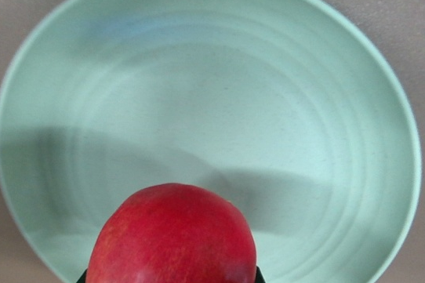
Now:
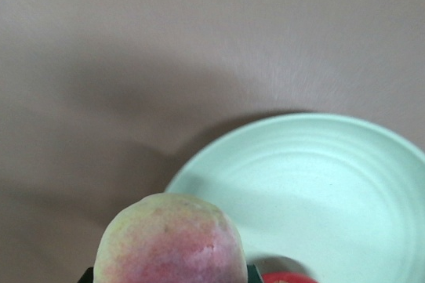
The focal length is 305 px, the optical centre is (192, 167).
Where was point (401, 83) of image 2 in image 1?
out of view
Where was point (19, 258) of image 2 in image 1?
out of view
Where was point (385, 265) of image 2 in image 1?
[317, 192]
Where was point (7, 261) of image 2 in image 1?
out of view
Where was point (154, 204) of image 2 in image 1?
moved
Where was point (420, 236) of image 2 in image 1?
[359, 147]
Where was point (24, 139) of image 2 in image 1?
out of view
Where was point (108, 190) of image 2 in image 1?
out of view
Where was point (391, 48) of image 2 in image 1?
out of view
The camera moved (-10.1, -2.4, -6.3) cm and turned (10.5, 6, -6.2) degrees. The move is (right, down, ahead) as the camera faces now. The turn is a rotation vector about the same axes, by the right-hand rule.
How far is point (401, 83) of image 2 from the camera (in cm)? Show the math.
In image 1: out of view, so can't triangulate
Depth ≈ 20.5 cm
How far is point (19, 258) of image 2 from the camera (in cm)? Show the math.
In image 1: out of view, so can't triangulate
Depth ≈ 27.0 cm
